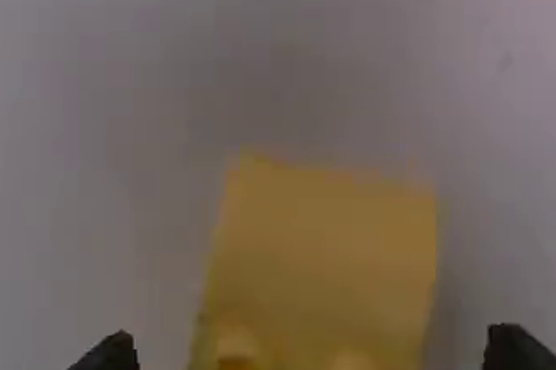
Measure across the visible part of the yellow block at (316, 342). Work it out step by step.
Physical size ≈ 3.1 cm
Edges: (196, 318), (420, 363)
Apparent size = √((420 - 196)² + (363 - 318)²) = 228 px
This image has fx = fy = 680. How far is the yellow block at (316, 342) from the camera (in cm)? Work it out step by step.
Distance from the camera = focal length · physical size / apparent size = 680 · 3.1 / 228 = 9.2 cm
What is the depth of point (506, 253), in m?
0.109
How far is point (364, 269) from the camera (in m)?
0.090
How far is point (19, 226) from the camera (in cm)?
11.2
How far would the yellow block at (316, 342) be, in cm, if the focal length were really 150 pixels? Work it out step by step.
Distance from the camera = focal length · physical size / apparent size = 150 · 3.1 / 228 = 2.0 cm
